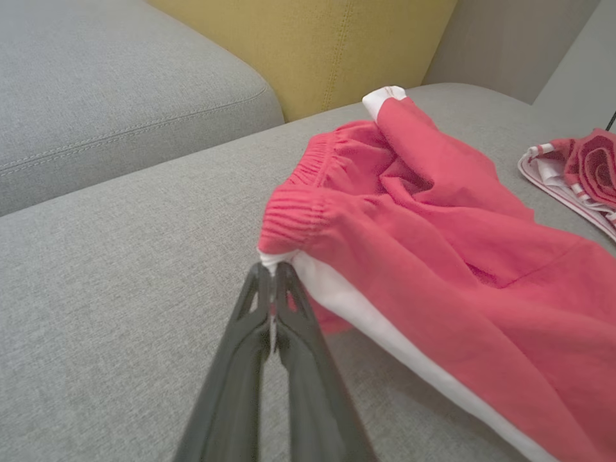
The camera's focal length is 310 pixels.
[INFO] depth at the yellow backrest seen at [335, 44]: 0.471 meters
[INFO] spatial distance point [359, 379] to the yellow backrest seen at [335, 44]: 0.468 meters
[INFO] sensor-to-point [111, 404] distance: 0.126 meters
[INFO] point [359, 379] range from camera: 0.155 meters
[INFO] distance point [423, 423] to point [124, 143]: 0.393 meters
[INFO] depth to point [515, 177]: 0.318 meters
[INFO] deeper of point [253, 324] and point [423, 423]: point [423, 423]
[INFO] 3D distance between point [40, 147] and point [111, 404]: 0.314 meters
